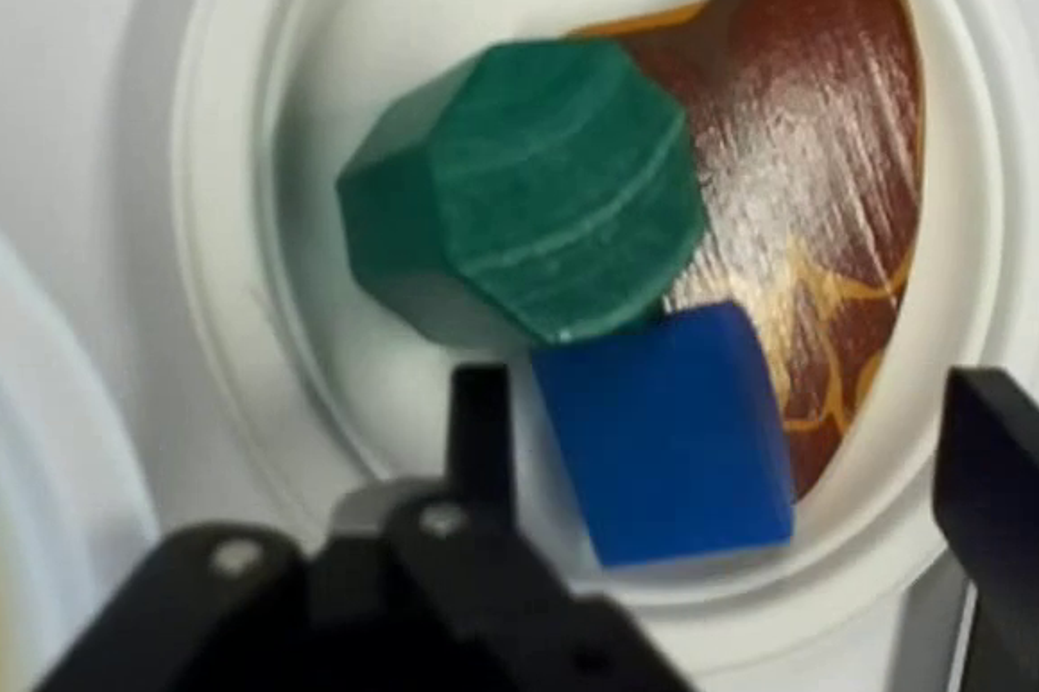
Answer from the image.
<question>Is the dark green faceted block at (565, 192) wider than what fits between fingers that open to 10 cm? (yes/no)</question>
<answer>No.</answer>
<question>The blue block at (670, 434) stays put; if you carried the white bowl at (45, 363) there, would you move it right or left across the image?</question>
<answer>Right.</answer>
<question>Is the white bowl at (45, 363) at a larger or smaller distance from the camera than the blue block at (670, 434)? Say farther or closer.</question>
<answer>Closer.</answer>
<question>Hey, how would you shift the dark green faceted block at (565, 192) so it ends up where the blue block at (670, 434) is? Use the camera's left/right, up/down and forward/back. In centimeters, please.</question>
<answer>Right by 1.7 cm, down by 3.4 cm, forward by 2.5 cm.</answer>
